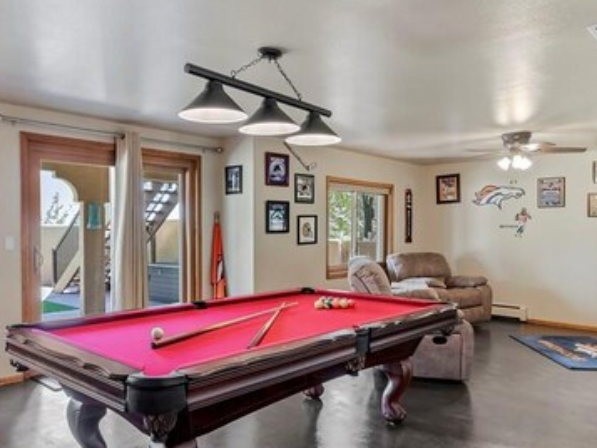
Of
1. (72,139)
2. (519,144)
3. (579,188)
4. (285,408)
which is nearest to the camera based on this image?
(285,408)

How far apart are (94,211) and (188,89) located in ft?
6.90

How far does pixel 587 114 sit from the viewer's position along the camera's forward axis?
15.4 feet

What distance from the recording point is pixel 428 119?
4923 millimetres

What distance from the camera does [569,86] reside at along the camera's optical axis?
378 centimetres

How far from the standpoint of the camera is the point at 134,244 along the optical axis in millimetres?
4873

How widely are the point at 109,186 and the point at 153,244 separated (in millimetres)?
1006

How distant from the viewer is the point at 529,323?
23.9ft

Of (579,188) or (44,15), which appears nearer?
(44,15)

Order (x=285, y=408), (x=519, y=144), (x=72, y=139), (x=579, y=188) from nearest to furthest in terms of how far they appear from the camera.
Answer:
(x=285, y=408), (x=72, y=139), (x=519, y=144), (x=579, y=188)

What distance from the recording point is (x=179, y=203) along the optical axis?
5.79m

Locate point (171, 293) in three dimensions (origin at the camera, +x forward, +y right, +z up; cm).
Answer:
(599, -153, -83)

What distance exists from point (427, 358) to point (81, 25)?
3680mm

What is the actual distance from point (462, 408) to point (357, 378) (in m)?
0.98

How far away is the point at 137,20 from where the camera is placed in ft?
8.22

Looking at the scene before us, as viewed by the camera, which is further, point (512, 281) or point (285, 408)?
point (512, 281)

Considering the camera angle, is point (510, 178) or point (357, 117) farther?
point (510, 178)

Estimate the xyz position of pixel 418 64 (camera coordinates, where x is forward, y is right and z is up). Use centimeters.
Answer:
(327, 76, 102)

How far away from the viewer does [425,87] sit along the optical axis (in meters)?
3.83

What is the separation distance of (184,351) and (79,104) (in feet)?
9.38

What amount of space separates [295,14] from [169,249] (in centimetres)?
397

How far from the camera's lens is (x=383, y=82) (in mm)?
3684

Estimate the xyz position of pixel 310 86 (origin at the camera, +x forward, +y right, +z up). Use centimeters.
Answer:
(372, 8, 101)
